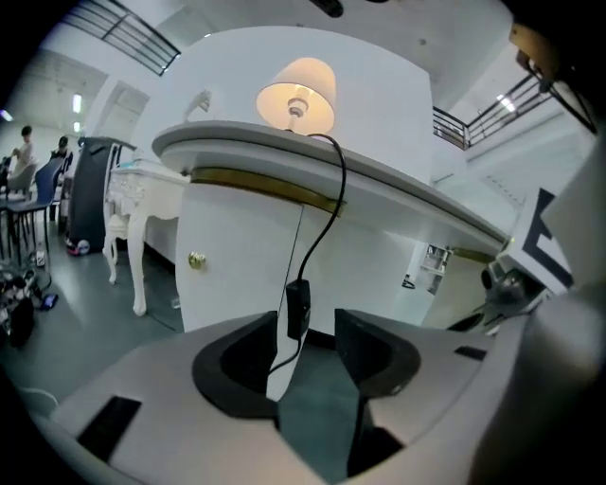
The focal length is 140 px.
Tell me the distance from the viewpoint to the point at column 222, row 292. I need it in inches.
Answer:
about 7.9 inches
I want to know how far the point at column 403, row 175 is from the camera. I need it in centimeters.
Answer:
about 12.5 centimeters
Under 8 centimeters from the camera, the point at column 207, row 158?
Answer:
no
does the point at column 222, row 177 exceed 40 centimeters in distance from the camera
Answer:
no
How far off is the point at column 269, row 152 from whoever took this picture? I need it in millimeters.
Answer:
about 132 millimeters
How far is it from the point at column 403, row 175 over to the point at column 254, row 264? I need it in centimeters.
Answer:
about 22.0 centimeters
